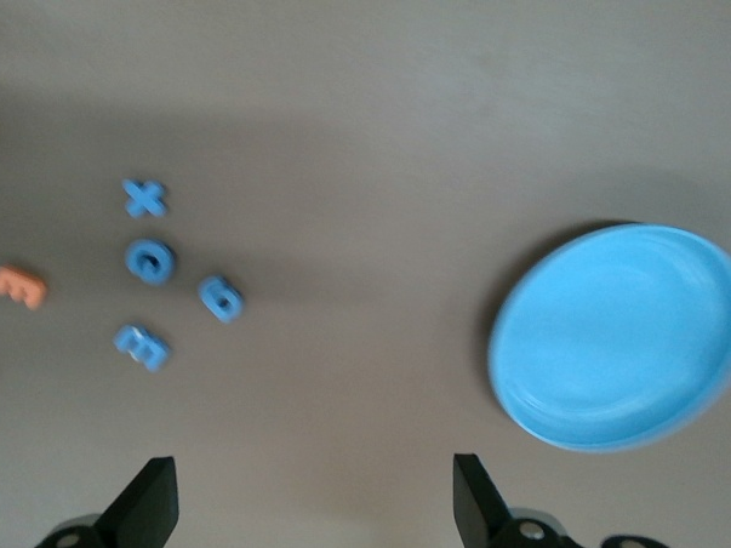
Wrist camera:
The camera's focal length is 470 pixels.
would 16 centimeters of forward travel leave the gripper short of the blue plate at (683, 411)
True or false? true
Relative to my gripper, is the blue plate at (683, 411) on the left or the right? right
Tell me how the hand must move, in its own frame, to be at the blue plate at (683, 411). right by 29.6 centimeters, then down by 6.6 centimeters, then forward by 21.7 centimeters
